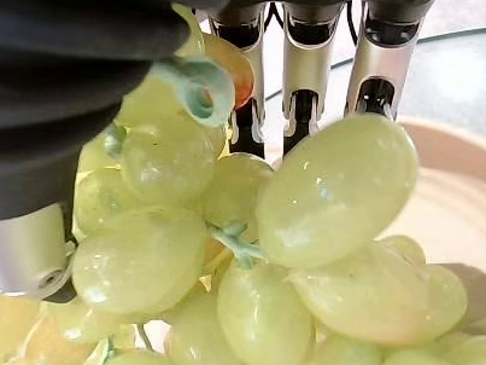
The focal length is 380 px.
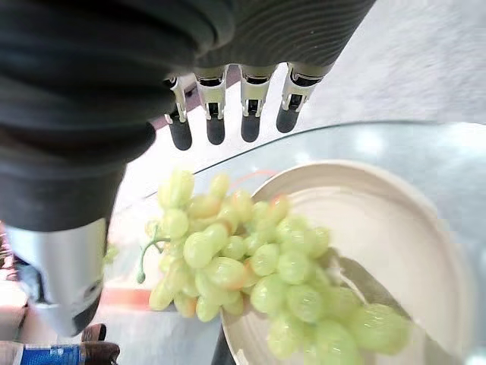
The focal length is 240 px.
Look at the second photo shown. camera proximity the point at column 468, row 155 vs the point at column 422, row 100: The point at column 468, row 155.
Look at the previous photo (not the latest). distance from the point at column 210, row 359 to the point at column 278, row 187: 4.6 cm.
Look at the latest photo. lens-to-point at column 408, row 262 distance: 14.7 cm.
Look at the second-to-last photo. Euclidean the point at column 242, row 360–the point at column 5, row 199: 6.2 cm.
